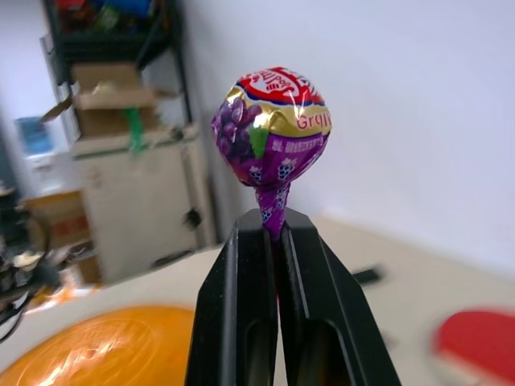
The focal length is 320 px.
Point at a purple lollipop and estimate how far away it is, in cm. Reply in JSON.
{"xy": [270, 133], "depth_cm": 7.1}
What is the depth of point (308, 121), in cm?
7.4
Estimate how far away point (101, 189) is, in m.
0.947
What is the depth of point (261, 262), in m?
0.069
